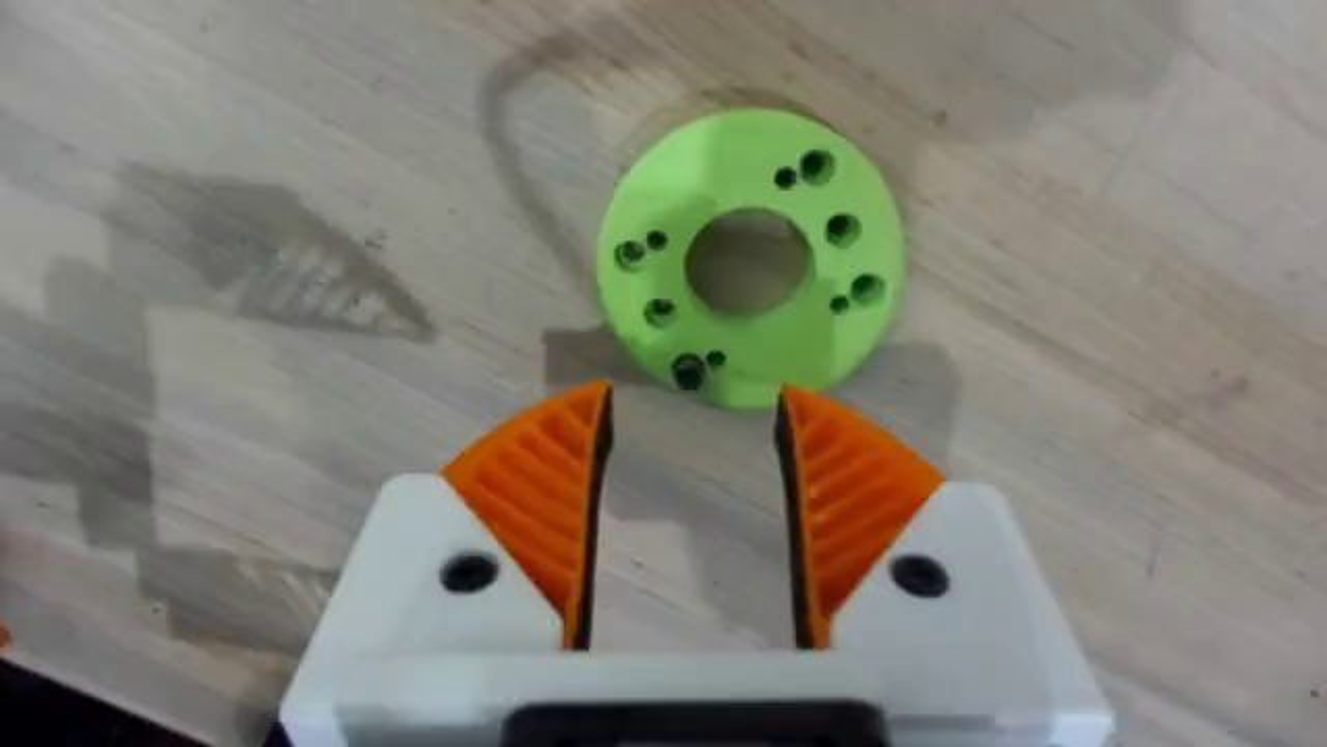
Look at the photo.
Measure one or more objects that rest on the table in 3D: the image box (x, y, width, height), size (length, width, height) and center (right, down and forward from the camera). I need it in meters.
- green plastic disc: [597, 110, 307, 299]; [0.086, 0.086, 0.020]; [0.026, -0.034, 0.228] m

